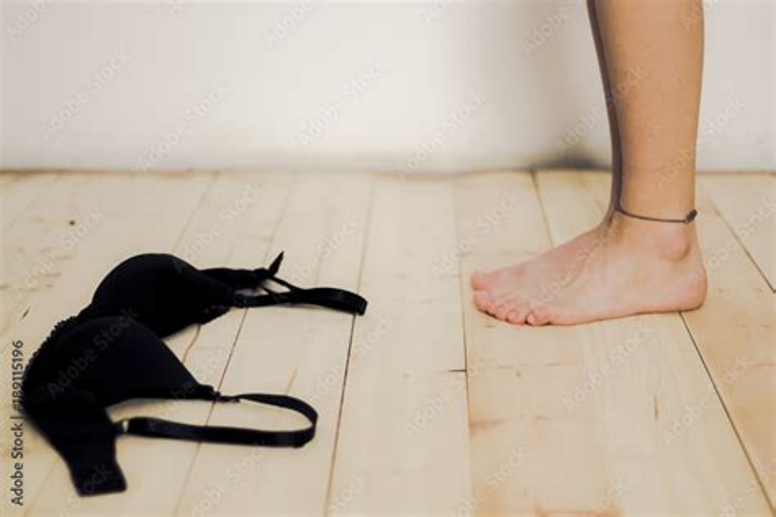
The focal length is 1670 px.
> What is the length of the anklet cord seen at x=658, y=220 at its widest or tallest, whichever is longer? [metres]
About 0.08 m.
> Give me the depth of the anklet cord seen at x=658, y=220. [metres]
About 1.62 m.
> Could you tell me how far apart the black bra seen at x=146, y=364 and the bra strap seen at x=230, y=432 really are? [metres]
About 0.11 m.
